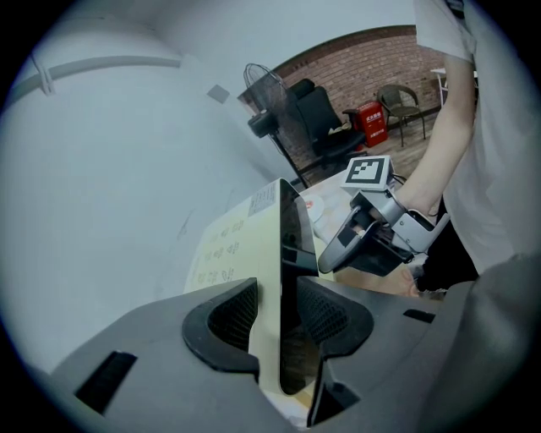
Input: Tell me if the surface at (255, 262) is beyond 0.2 m from the camera.
Output: no
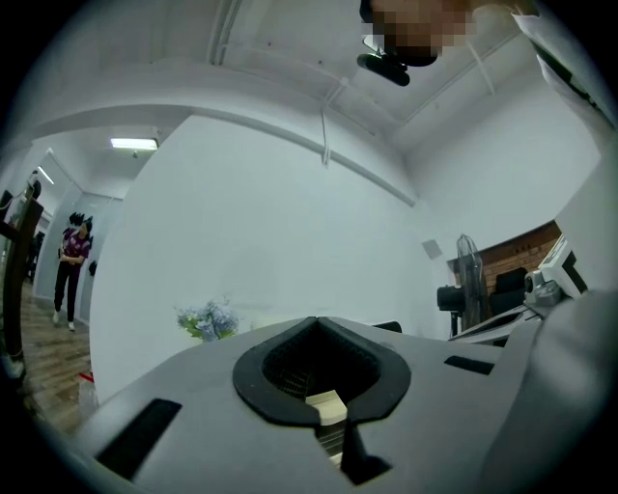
Input: Tell me if the surface at (369, 296) is beyond 0.4 m from the camera.
Output: yes
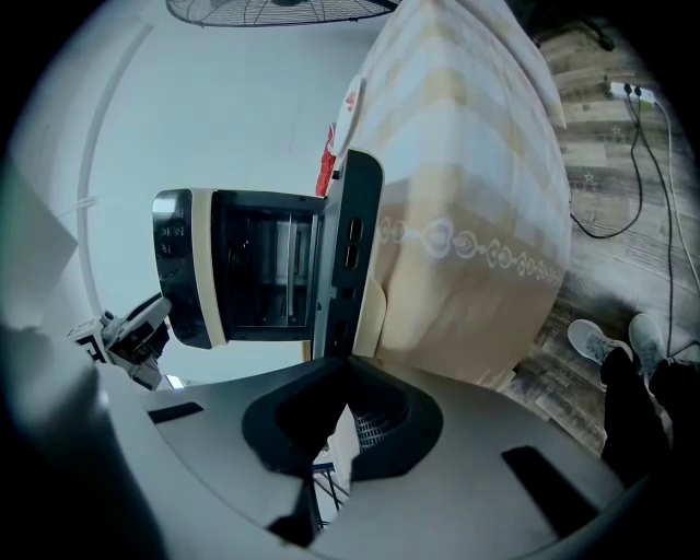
Input: Tell me if the surface at (341, 308) is beyond 0.055 m from the camera.
Output: yes
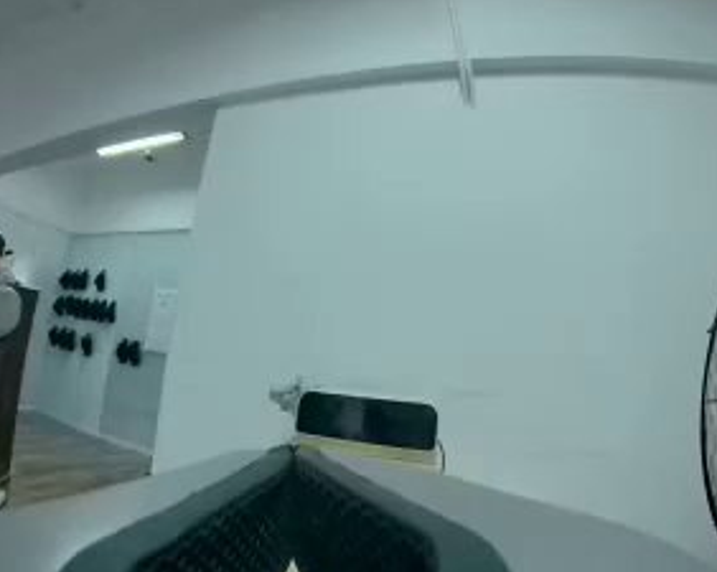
Input: Tell me if the surface at (291, 54) is beyond 0.7 m from the camera.
Output: yes
